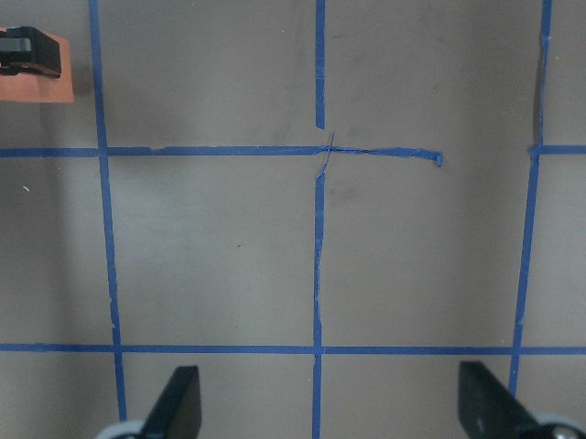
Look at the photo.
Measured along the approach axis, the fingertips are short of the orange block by 26 cm.
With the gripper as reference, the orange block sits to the left.
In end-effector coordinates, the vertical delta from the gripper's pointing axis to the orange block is 16 cm up.
